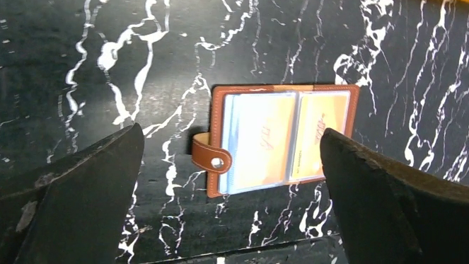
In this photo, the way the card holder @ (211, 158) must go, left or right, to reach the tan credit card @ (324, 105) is right.
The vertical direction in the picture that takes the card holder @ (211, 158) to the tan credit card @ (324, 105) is up.
